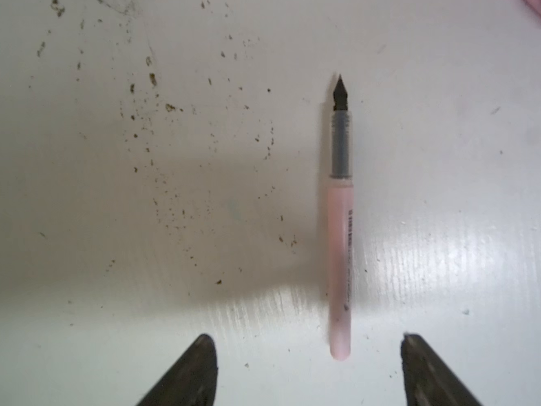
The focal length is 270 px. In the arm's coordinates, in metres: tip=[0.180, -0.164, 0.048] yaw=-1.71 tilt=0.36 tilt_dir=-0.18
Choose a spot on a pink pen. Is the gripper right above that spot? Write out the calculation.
Pink pen: at (340, 189)
Where the gripper would land: (307, 294)
Offset right in the image ≈ 0.016 m
Offset up in the image ≈ 0.049 m
Image right, in the arm's axes = (cos(yaw), sin(yaw)) = (cos(-1.71), sin(-1.71)) = (-0.139, -0.990)
Image up, in the arm's axes = (-sin(yaw), cos(yaw)) = (0.990, -0.139)
Move = offset right × image right + offset up × image up = 0.016 × (-0.139, -0.990) + 0.049 × (0.990, -0.139) = (0.046, -0.023) m
Target = tip + move = (0.180, -0.164) + (0.046, -0.023) = (0.226, -0.187) m
Length of the move = √(0.046² + (-0.023)²) = 0.051 m
Lined up (within 0.02 m)? 0.051 ≥ 0.02, so no
